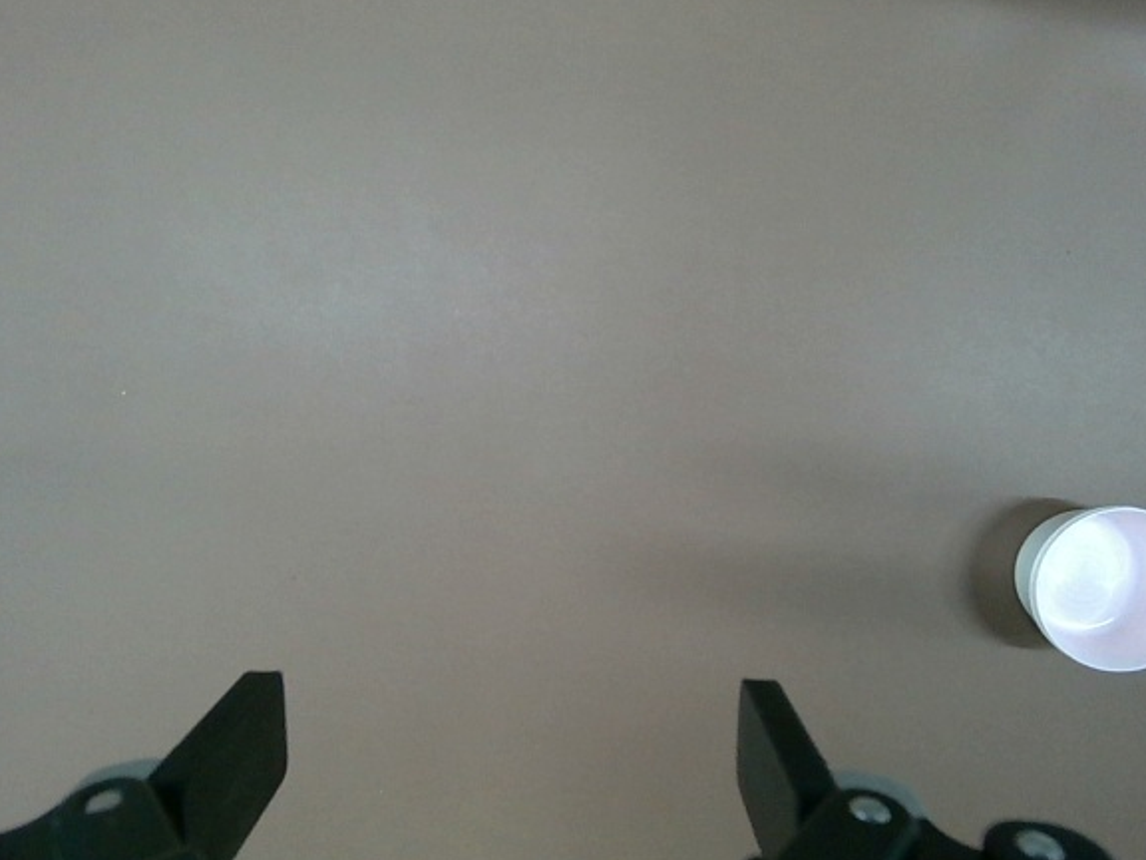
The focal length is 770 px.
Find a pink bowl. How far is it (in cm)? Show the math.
Position in the image: (1107, 586)
Edges: (1102, 508), (1102, 669)
Size in the image = 669 - 508 = 161 px
Physical size ≈ 11.8 cm
Depth = focal length * physical size / size in the image = 770 * 11.8 / 161 = 56.4 cm
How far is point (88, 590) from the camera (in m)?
0.654
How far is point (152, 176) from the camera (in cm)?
62.3
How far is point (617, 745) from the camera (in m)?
0.632
